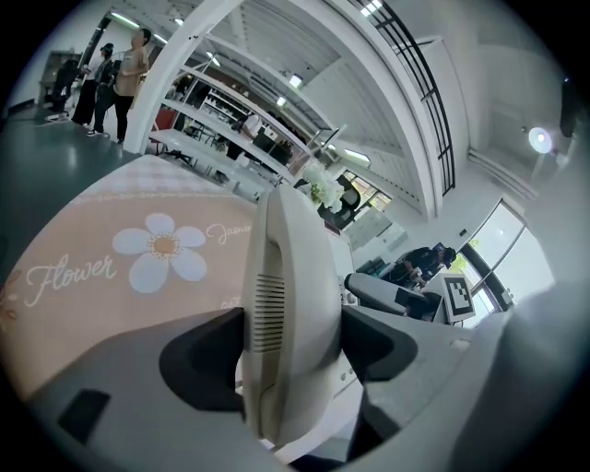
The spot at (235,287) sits 0.25 metres from the camera.
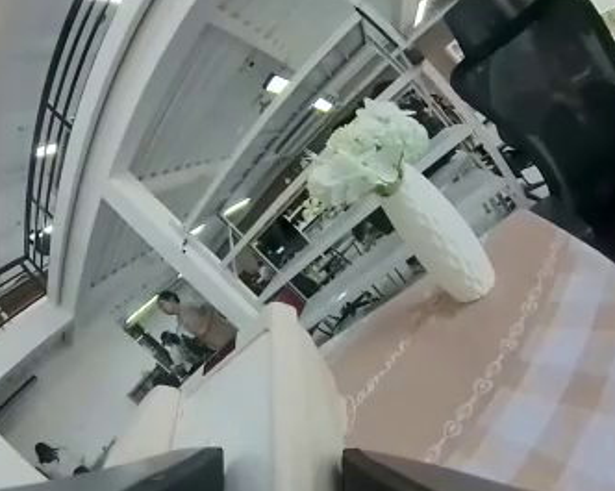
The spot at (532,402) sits 0.17 metres from the camera.
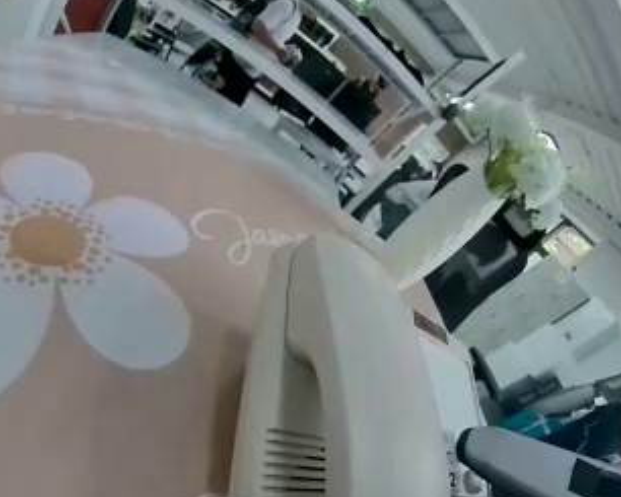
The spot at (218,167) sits 0.33 metres from the camera.
